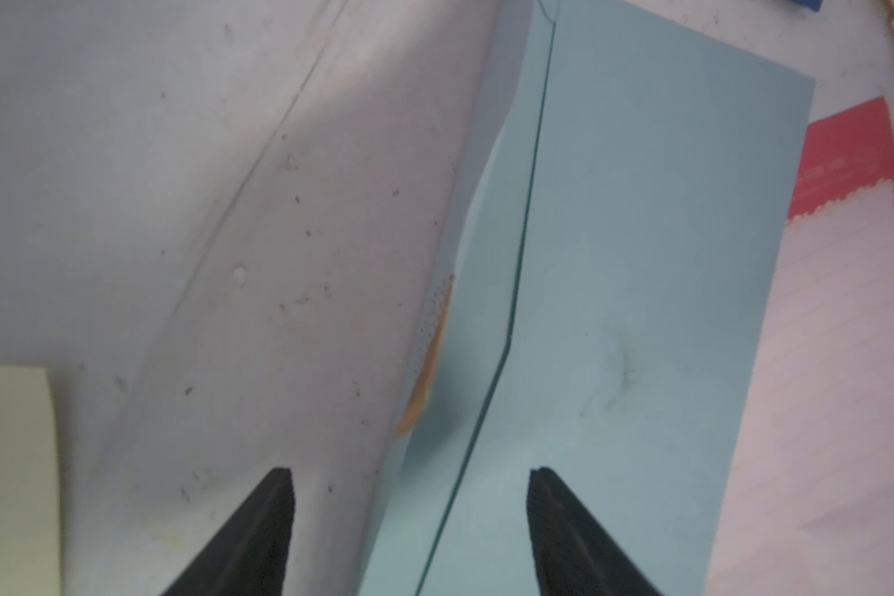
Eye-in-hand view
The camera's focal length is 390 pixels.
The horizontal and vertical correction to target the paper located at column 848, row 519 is 16.1 cm to the right and 5.4 cm down.
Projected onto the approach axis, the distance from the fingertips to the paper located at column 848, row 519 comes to 2.7 cm.
